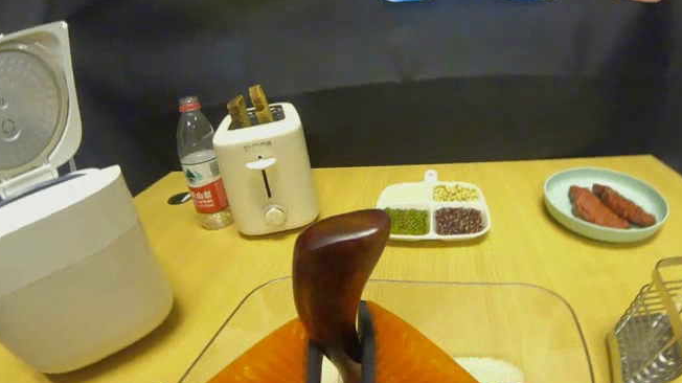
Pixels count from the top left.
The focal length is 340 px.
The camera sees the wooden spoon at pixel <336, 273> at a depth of 9.2 cm.
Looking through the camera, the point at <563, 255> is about 34.4 cm away.
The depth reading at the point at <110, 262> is 23.1 cm.
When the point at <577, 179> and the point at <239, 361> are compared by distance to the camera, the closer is the point at <239, 361>.
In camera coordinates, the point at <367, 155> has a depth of 69.5 cm.
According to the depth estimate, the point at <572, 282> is 30.0 cm from the camera.
